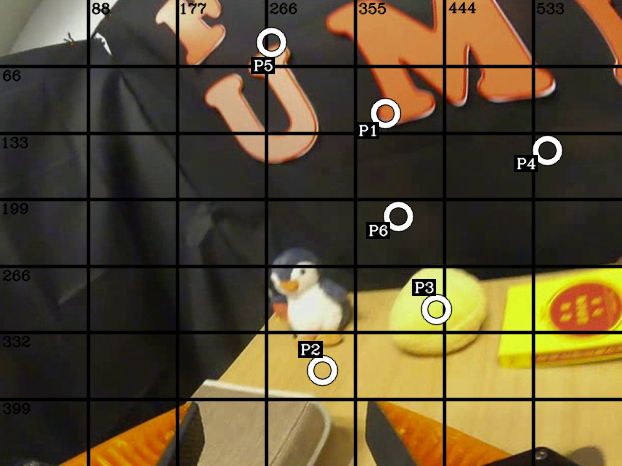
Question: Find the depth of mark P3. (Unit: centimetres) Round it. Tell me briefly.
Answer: It's roughly 49 cm from the lens.

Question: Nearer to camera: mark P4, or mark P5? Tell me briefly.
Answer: The closer one is mark P4.

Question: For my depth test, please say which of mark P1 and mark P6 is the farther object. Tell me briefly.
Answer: The more distant is mark P6.

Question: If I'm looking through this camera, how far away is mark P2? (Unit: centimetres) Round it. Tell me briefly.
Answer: Roughly 58 cm.

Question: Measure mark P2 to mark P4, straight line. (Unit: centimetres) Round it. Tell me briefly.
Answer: My estimate is 66 cm.

